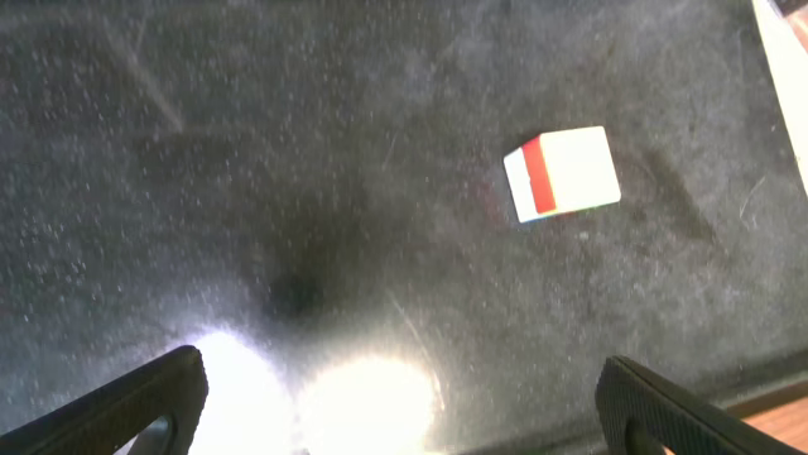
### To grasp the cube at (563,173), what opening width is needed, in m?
~0.070 metres

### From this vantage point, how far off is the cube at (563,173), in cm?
~27.1 centimetres

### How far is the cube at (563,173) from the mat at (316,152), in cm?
~16.5 centimetres

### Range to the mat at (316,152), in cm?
~27.9 centimetres

